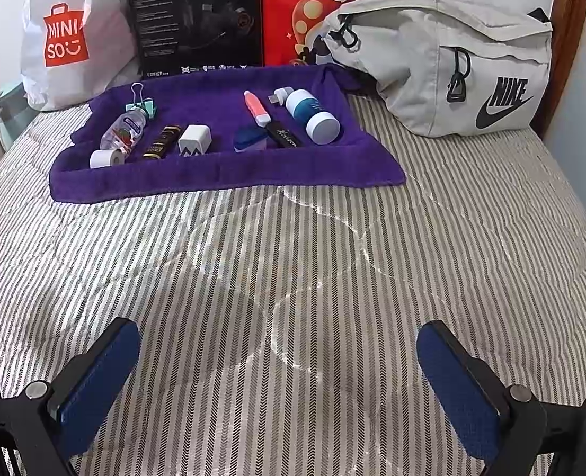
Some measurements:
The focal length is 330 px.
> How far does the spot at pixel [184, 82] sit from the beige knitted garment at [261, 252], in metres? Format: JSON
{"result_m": null}
> Can the camera see the purple towel right now? Format: JSON
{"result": true}
